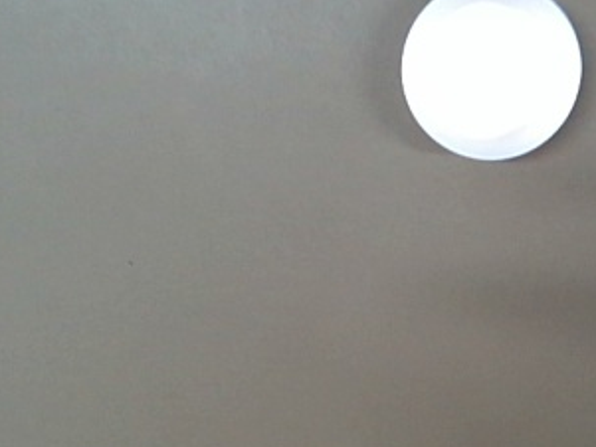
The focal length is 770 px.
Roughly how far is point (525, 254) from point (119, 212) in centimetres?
31.0

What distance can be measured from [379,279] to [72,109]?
26.1cm

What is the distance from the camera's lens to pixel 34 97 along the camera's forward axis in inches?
23.99

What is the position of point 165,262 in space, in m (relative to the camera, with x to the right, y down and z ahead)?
(-0.099, 0.030, 0.616)

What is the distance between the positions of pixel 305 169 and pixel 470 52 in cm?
14.8

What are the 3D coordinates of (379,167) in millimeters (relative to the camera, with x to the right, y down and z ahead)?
(61, -42, 571)

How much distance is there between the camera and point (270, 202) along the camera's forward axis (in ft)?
1.94

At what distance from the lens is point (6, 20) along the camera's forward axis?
0.60 meters

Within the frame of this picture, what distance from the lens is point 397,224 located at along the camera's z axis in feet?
1.89

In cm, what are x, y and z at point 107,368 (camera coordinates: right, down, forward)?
(-14.8, 11.6, 64.3)

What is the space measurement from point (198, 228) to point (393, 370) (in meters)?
0.19

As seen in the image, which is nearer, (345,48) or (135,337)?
(345,48)

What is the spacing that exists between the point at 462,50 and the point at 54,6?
0.30 meters

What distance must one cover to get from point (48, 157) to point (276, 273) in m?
0.19

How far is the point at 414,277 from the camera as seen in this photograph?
583mm

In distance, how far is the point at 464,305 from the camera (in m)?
0.58

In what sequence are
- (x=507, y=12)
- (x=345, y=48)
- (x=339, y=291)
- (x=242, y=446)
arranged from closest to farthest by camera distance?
(x=507, y=12) < (x=345, y=48) < (x=339, y=291) < (x=242, y=446)

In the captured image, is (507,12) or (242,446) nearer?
(507,12)

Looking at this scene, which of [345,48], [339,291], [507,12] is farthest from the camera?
[339,291]

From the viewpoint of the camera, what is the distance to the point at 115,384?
645mm

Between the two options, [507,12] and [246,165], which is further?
[246,165]

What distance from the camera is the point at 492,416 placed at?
593mm

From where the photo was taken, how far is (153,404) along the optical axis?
64.2cm
